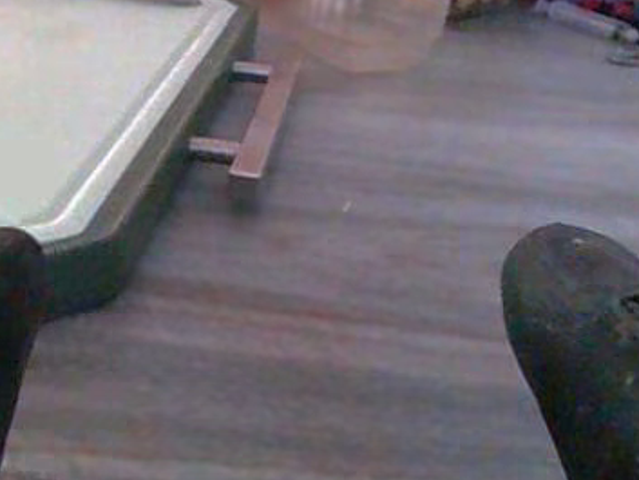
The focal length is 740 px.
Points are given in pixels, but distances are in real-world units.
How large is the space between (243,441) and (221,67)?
0.197 metres

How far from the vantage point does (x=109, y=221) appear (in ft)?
0.663

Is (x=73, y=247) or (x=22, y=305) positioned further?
(x=73, y=247)

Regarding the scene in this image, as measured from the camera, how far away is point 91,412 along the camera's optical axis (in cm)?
17.1

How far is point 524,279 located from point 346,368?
0.352 feet

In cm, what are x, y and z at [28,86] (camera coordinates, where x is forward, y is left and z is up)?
(27.1, 11.2, 5.9)

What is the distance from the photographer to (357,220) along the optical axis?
26.5cm

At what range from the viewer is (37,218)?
0.195m

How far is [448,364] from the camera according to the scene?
206 mm

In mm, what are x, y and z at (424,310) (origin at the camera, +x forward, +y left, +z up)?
(225, -31, -21)

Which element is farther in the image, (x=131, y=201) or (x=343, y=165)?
(x=343, y=165)

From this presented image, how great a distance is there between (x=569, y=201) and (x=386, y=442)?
0.528 feet

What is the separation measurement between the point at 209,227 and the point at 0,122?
0.264ft

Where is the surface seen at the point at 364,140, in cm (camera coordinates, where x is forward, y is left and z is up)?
(32.4, -1.9, 4.3)

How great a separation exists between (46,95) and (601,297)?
0.234 meters

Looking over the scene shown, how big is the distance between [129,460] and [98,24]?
0.804 feet

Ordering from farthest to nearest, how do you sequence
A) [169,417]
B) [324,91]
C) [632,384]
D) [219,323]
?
[324,91], [219,323], [169,417], [632,384]

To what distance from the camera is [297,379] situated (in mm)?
192

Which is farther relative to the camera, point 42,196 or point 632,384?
point 42,196

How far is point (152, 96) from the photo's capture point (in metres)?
0.278

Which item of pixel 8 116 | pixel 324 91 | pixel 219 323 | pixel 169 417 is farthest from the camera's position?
pixel 324 91

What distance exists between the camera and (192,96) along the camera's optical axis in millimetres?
286

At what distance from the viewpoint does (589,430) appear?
3.16 inches
